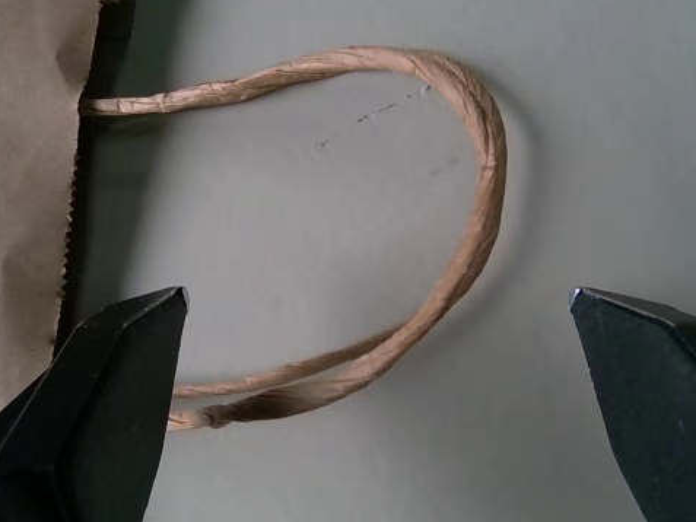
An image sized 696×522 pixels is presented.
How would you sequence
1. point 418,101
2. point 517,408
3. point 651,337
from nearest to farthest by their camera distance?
point 651,337 → point 517,408 → point 418,101

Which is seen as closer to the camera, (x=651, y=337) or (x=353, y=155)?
(x=651, y=337)

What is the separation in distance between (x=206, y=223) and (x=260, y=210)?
1.3cm

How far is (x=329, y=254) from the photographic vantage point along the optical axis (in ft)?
0.409

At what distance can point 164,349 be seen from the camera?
89 mm

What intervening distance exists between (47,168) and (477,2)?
0.344ft

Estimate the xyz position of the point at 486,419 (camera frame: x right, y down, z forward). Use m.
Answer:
(0.026, 0.030, 0.107)

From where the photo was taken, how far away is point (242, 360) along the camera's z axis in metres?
0.120

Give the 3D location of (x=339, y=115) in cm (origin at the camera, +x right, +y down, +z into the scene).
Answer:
(-0.2, -3.3, 13.3)

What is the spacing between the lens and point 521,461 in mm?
104

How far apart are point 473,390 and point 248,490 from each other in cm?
4.8

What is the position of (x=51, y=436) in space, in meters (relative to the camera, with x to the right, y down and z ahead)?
(-0.032, 0.019, 0.061)

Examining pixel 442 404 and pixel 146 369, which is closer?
pixel 146 369

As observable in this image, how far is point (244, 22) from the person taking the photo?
142 mm

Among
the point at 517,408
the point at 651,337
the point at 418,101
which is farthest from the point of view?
the point at 418,101

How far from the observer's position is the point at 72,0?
0.136m

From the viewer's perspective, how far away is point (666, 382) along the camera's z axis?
0.254 ft

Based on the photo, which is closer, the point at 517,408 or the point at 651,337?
the point at 651,337

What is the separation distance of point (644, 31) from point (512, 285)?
0.064m

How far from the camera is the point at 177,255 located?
13.1 cm

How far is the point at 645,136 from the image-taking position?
120 millimetres

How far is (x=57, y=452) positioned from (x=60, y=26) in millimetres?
113

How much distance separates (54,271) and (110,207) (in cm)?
2.1
